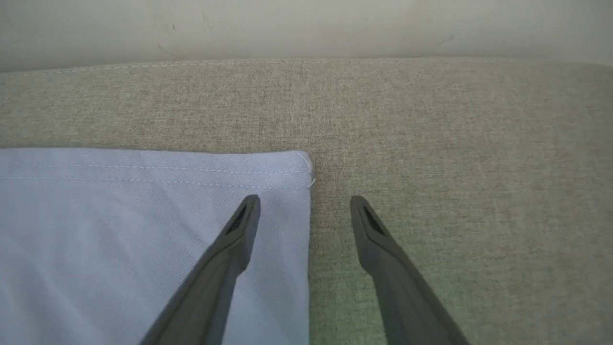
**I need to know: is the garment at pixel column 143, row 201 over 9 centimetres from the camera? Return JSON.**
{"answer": true}

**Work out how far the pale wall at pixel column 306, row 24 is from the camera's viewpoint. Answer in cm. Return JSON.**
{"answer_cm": 20.7}

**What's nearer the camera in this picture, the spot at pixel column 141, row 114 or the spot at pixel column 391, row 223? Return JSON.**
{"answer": "spot at pixel column 391, row 223"}

